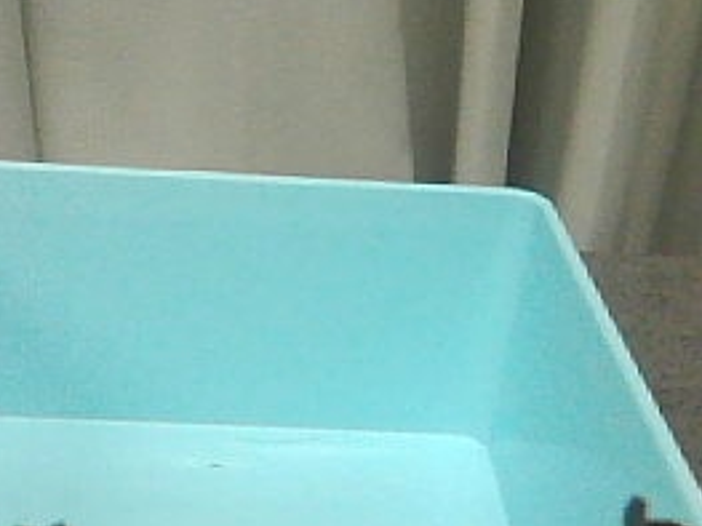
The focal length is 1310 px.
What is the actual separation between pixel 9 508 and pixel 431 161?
0.32 metres

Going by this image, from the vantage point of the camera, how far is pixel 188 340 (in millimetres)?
476

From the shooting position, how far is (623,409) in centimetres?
34.7

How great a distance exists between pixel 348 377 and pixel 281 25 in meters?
0.20

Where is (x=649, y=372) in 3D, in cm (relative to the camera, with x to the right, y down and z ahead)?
(12.9, 4.7, 56.7)

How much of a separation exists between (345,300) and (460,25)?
223mm

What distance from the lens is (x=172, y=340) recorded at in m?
0.47

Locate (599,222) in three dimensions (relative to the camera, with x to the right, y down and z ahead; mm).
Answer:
(130, -21, 692)

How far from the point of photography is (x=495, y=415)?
1.578 ft

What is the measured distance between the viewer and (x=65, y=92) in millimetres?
636

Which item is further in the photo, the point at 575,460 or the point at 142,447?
the point at 142,447

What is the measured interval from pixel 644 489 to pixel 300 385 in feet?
0.61

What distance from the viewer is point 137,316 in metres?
0.47

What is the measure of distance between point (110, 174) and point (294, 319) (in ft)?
0.28

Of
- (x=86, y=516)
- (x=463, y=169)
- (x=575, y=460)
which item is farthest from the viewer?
(x=463, y=169)

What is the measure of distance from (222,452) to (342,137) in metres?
0.22

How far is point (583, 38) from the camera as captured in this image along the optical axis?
65.8 cm

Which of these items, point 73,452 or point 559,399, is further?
point 73,452

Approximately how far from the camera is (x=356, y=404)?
0.49 meters

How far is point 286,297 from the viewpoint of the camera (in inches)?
18.53

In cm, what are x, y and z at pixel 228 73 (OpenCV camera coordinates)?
(-5.9, -9.0, 62.7)

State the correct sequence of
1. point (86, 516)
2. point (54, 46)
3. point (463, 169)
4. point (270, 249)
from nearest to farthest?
point (86, 516), point (270, 249), point (54, 46), point (463, 169)

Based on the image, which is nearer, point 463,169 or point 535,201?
point 535,201
